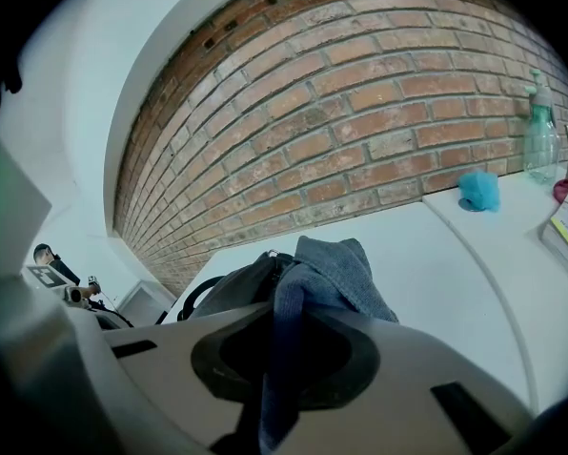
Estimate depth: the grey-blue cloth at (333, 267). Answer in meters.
0.105
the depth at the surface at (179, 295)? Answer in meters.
1.556
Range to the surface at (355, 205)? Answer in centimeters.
36.2
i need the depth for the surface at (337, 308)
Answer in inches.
3.5
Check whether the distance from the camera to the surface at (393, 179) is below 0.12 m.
no
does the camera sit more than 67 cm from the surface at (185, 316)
no
